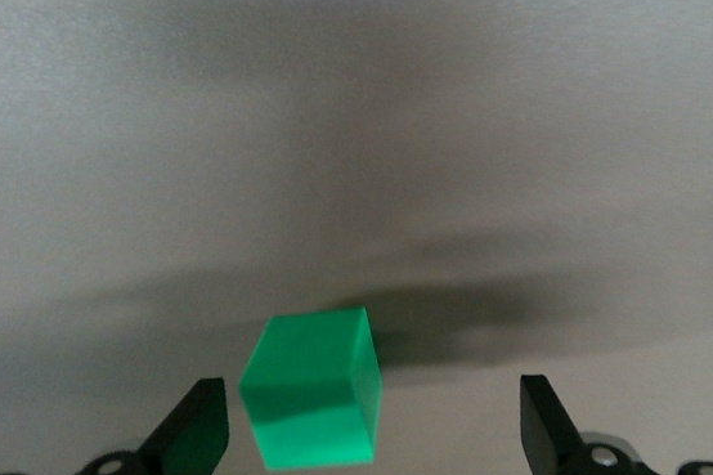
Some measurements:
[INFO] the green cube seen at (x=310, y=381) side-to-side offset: Left 1.8 cm
